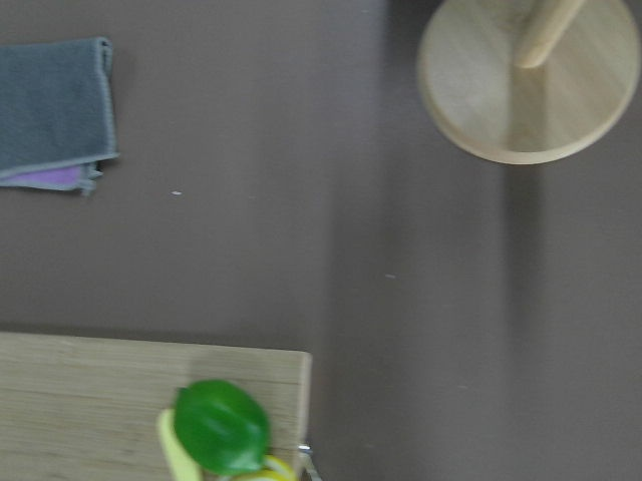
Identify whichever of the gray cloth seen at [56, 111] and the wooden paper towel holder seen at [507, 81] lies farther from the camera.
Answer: The gray cloth.
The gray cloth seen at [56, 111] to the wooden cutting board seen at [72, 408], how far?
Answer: 9.4 inches.
